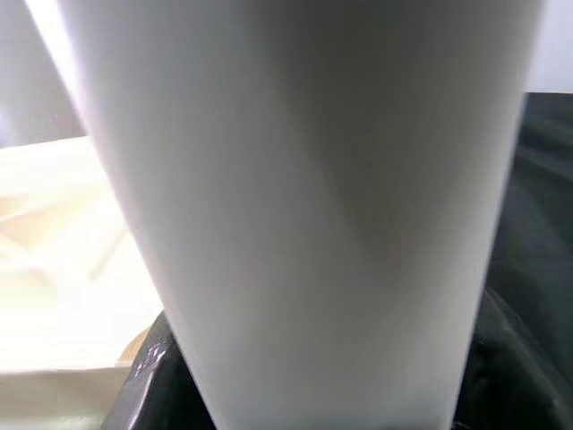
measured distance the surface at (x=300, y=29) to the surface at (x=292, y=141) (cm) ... 1.2
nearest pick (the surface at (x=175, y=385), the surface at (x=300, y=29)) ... surface at (x=300, y=29)
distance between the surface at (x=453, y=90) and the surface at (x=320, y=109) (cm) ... 1.7
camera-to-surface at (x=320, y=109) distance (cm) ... 4.1
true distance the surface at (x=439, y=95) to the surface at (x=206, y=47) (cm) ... 2.8
